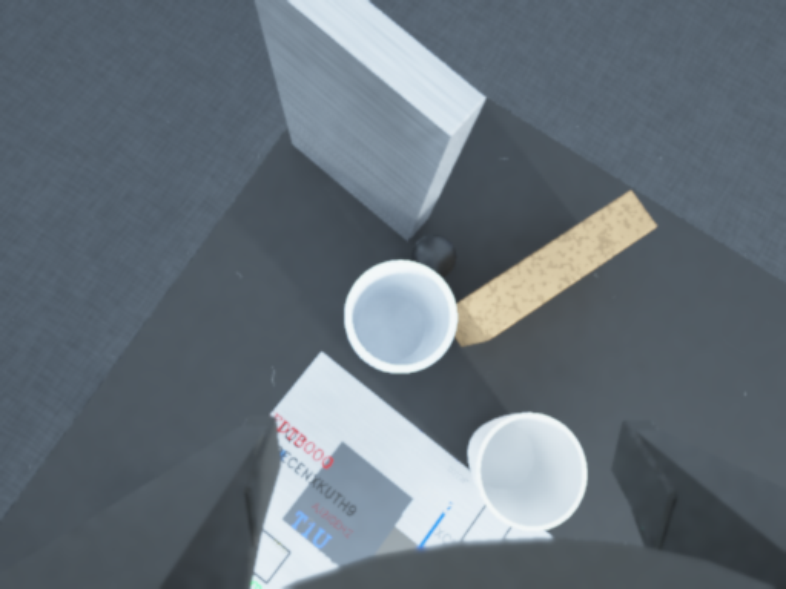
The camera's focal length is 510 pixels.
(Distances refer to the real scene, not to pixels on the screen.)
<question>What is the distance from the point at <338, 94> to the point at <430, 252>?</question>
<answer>0.117 meters</answer>
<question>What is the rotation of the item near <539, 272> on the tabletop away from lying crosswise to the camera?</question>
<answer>33°</answer>
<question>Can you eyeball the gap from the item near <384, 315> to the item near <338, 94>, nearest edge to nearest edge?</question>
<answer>0.032 meters</answer>
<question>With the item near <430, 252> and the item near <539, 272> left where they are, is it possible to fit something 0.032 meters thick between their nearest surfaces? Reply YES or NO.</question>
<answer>NO</answer>
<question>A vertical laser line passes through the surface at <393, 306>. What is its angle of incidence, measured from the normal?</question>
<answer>0°</answer>
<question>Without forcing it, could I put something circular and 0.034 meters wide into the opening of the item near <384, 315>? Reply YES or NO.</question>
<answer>YES</answer>
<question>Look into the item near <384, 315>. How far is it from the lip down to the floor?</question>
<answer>0.070 meters</answer>
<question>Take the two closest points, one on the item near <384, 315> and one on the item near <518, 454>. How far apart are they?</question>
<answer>0.049 meters</answer>
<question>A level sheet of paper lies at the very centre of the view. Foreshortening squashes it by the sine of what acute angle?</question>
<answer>80°</answer>
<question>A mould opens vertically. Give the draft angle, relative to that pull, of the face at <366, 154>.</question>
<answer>0°</answer>
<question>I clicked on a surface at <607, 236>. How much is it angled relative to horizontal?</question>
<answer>0°</answer>
